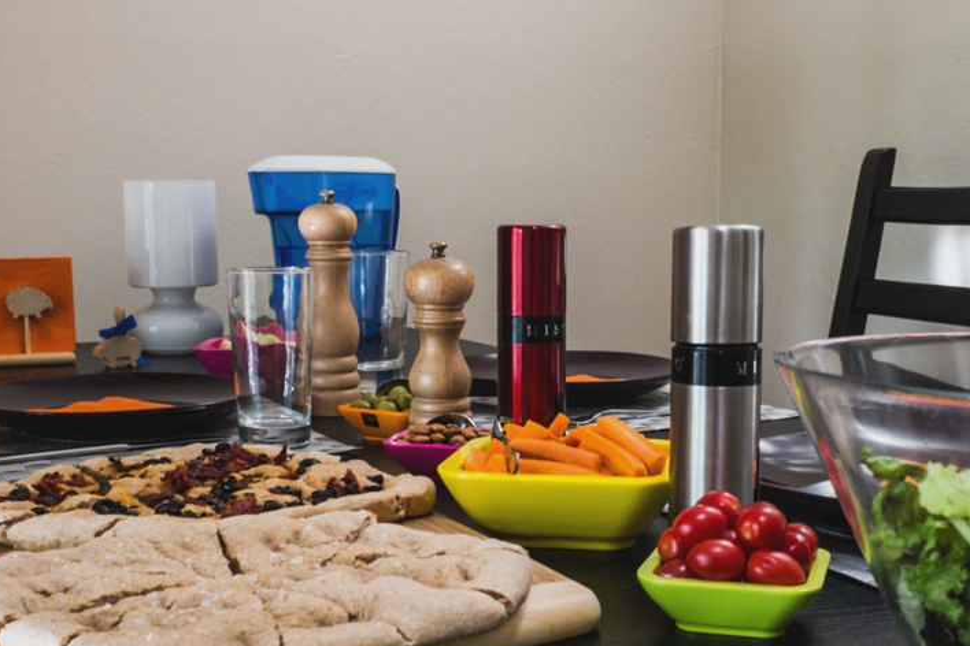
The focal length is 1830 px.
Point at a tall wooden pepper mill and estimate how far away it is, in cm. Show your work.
Pixel: (332, 304)
Edge pixels: (326, 192), (334, 414)
Apparent size = √((334 − 326)² + (414 − 192)²) = 222 px
Actual size ≈ 20.6 cm
Depth = focal length × actual size / apparent size = 1830 × 20.6 / 222 = 169.8 cm
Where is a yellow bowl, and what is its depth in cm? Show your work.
Pixel: (558, 505)
Edge pixels: (448, 489), (656, 513)
Apparent size = √((656 − 448)² + (513 − 489)²) = 209 px
Actual size ≈ 14.1 cm
Depth = focal length × actual size / apparent size = 1830 × 14.1 / 209 = 123.5 cm
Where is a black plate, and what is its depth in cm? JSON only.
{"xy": [106, 426], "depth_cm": 156.2}
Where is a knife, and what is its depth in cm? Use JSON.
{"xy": [92, 449], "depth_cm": 154.0}
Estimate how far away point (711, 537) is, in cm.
110.2
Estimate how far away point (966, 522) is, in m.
0.931
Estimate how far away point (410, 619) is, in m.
1.056
